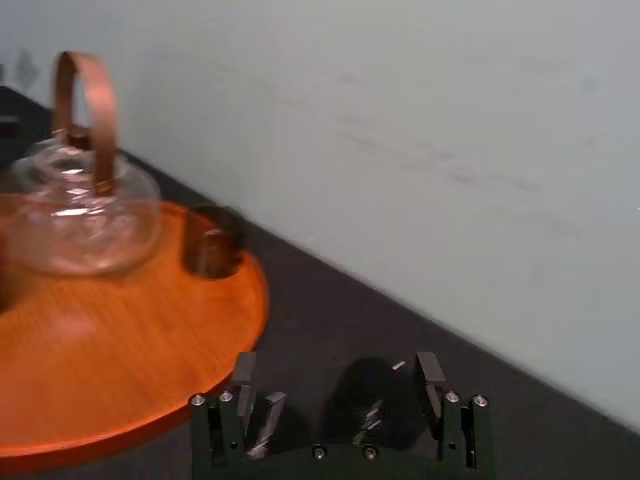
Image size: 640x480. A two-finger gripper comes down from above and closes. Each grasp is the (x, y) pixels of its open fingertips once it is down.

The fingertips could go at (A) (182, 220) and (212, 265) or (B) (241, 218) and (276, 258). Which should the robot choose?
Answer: A

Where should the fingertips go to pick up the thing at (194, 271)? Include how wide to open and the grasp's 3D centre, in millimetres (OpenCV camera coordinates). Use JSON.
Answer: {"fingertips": [[172, 248], [249, 240]], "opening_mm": 88, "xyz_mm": [-115, -2, 416]}

